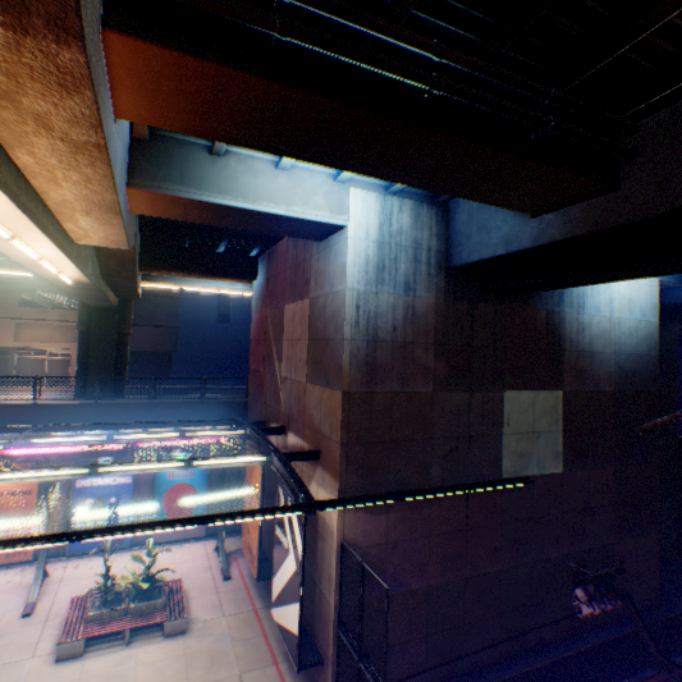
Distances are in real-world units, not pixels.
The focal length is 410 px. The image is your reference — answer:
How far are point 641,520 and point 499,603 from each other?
8.08 m

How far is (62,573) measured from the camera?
1783cm

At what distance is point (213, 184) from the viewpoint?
10.4 meters

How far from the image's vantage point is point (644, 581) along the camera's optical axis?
17.8 metres

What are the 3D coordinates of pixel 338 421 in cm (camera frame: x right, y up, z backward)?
(-9, -232, -1202)

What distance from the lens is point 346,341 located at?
39.2 ft

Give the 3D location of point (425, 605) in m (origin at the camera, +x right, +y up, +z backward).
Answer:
(2.61, -8.21, -13.10)

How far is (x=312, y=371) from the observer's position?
1405 cm

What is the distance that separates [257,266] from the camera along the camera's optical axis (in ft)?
72.6

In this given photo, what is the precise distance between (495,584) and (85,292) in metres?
20.6

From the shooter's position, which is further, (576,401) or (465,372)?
(576,401)

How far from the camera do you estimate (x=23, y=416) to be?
18318 millimetres

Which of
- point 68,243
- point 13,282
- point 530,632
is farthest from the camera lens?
point 13,282

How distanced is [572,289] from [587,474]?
7.19m

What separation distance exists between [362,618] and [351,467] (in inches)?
143

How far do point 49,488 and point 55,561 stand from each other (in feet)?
13.4

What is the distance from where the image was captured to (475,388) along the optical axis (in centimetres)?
1399

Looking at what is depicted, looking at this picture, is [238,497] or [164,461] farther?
[238,497]

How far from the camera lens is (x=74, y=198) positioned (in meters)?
7.97

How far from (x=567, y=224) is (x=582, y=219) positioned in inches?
14.6

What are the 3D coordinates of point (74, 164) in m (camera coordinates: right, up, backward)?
(-4.28, 2.85, -6.38)

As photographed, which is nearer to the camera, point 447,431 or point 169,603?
point 447,431

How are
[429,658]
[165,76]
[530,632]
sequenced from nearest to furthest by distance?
1. [165,76]
2. [429,658]
3. [530,632]
